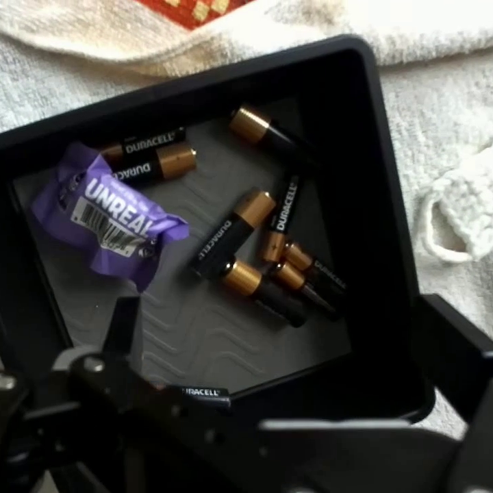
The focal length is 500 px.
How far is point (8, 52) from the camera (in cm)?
21.7
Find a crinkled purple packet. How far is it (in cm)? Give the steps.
Pixel: (92, 211)
Endpoints: (53, 177), (158, 261)
Size in pixels = sqrt((158 - 53)^2 + (261 - 177)^2) = 134 px
Real size ≈ 5.7 cm
Distance from the camera = focal length * real size / size in pixels = 500 * 5.7 / 134 = 21.3 cm
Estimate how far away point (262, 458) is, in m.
0.077
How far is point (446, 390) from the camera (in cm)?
13.9
